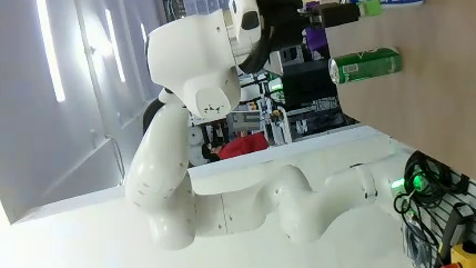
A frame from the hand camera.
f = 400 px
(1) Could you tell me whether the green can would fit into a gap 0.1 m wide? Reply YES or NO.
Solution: YES
